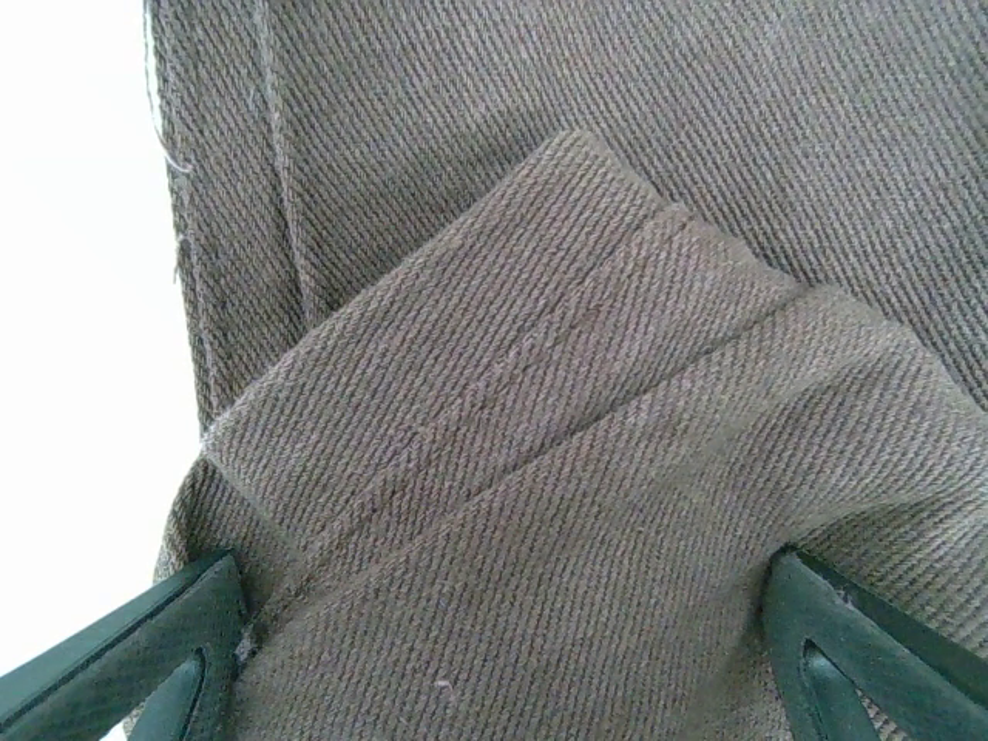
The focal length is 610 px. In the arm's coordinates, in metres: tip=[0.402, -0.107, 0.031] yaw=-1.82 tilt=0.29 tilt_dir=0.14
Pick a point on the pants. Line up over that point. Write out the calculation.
Pants: at (541, 463)
Going straight down, the gripper lands at: (502, 584)
Gap right in the image: about 0.006 m
Gap up in the image: about 0.021 m
Image right, in the arm's axes = (cos(yaw), sin(yaw)) = (cos(-1.82), sin(-1.82)) = (-0.247, -0.969)
Image up, in the arm's axes = (-sin(yaw), cos(yaw)) = (0.969, -0.247)
Move = gap right * image right + gap up * image up = 0.006 * (-0.247, -0.969) + 0.021 * (0.969, -0.247) = (0.019, -0.011) m
Goal = tip + move = (0.402, -0.107) + (0.019, -0.011) = (0.421, -0.118) m
Length of the move = sqrt(0.019^2 + (-0.011)^2) = 0.022 m
Lined up before the move (within 0.02 m)? 0.022 >= 0.02, so no
